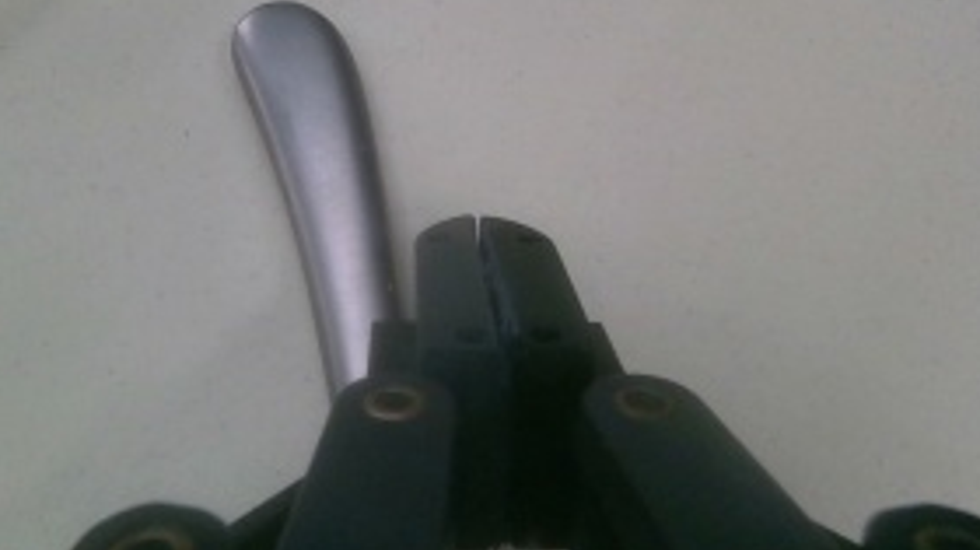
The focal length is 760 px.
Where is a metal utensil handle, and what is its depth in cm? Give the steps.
Pixel: (316, 148)
Edges: (285, 202), (379, 175)
Size in the image = √((379 − 285)² + (202 − 175)²) = 98 px
Real size ≈ 1.5 cm
Depth = focal length × real size / size in the image = 760 × 1.5 / 98 = 11.6 cm
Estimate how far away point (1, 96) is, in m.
0.12
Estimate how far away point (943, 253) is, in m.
0.12
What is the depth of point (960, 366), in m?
0.12
